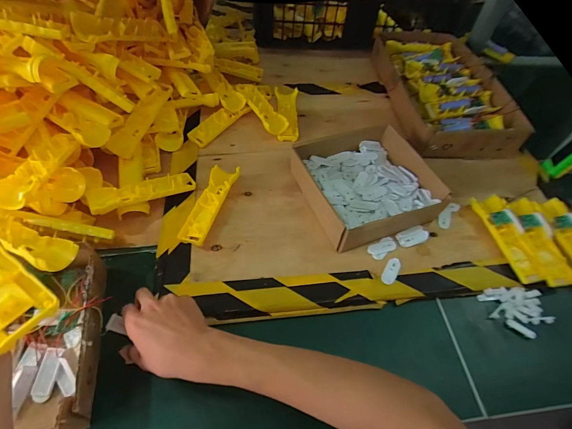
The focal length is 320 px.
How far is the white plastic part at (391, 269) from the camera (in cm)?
48.9
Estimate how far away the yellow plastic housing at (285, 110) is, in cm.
69.3
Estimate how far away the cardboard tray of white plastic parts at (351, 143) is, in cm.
55.9
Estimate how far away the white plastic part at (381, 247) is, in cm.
51.5
